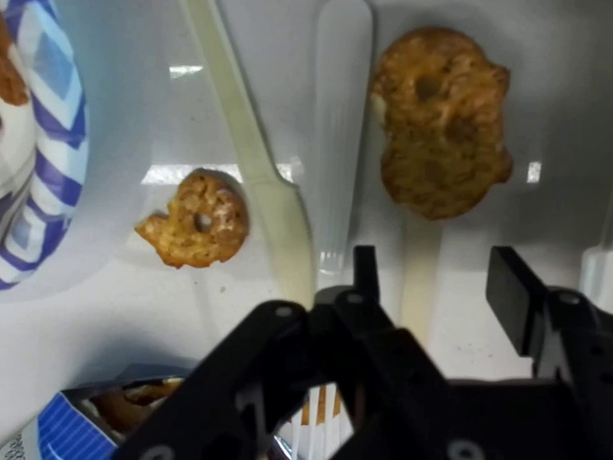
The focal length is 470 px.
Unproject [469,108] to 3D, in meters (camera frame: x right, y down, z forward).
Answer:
(0.049, -0.036, 0.136)

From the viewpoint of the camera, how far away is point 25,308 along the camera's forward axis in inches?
8.16

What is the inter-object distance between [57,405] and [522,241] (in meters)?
0.177

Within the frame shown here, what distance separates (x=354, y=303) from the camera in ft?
0.403

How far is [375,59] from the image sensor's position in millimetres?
150

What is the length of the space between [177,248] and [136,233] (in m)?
0.018

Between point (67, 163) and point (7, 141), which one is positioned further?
point (7, 141)

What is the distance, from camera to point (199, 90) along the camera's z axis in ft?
0.524

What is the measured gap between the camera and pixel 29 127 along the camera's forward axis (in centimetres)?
16.9

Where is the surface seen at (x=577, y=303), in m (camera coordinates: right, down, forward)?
(0.071, 0.019, 0.118)

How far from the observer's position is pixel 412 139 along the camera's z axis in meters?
0.144

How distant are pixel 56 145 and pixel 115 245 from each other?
63 mm

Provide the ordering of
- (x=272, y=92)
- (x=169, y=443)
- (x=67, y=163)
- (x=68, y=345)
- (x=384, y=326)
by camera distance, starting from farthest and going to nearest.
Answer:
(x=68, y=345), (x=272, y=92), (x=67, y=163), (x=384, y=326), (x=169, y=443)

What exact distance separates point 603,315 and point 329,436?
14.4cm

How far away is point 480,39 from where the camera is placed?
143 millimetres

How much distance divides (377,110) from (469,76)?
2.8cm

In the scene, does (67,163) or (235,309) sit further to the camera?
(235,309)

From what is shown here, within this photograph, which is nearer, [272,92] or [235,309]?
[272,92]

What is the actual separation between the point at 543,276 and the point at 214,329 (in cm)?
13.5

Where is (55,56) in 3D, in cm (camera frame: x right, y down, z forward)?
(-6.3, -4.4, 12.5)

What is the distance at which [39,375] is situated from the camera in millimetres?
223

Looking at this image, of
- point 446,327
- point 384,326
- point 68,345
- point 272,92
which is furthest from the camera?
point 68,345

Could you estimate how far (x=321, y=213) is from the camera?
173 mm
